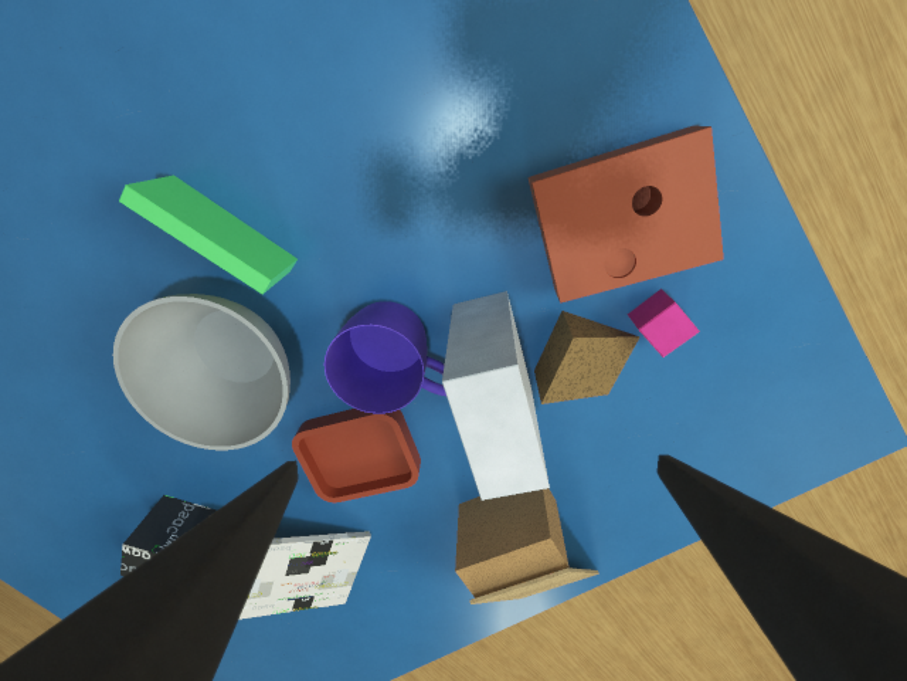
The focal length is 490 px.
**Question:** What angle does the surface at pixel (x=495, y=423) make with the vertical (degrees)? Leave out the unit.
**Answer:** 90

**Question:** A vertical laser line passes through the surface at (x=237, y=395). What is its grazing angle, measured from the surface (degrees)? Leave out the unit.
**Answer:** 36

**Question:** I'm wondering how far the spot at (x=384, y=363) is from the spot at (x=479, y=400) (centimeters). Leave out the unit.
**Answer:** 18.2

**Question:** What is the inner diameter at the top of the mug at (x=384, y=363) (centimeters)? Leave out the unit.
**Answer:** 8.5

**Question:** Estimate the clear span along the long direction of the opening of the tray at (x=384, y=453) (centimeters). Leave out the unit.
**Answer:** 10.6

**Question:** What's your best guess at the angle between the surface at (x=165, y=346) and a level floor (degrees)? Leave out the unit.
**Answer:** 58

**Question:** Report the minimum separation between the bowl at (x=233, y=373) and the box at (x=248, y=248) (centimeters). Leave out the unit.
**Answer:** 2.7

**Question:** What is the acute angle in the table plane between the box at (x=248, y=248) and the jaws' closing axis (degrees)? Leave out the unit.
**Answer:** 36

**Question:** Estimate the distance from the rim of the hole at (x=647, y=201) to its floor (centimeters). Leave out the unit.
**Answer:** 2.9

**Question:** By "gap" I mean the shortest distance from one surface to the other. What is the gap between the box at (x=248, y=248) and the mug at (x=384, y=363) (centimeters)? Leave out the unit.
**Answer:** 6.8

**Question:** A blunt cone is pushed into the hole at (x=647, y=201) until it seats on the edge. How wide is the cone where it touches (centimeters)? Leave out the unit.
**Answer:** 2.4

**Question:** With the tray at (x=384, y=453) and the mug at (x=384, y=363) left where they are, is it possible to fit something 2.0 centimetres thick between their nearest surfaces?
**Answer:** yes

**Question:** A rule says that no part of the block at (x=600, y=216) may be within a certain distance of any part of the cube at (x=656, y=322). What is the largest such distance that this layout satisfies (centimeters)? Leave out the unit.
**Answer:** 2.5

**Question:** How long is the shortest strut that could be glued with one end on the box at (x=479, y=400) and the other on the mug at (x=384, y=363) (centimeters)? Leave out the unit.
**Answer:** 0.9

